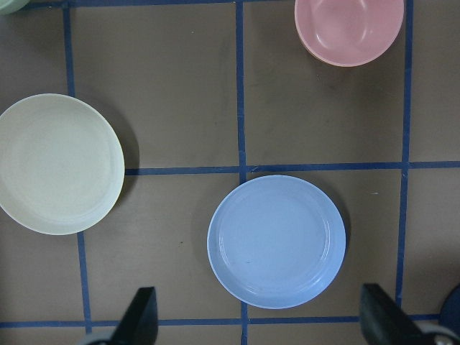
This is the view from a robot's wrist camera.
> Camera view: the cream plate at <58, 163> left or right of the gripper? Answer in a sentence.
Aligning the TCP with the cream plate at <58, 163> requires a shift to the left.
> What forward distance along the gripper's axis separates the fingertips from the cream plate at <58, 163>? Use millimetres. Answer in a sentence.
The approach-axis offset between the TCP and the cream plate at <58, 163> is 334 mm.
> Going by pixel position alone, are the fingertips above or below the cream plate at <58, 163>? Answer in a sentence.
The fingertips appear below the cream plate at <58, 163> in the picture.
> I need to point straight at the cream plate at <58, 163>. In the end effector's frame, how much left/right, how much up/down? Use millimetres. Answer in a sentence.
It's 266 mm left and 34 mm up in the gripper's frame.
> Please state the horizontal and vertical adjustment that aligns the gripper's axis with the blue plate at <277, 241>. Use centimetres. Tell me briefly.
The gripper should go 5.7 cm right and 8.4 cm down.
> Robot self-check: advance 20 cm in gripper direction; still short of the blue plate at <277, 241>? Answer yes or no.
yes
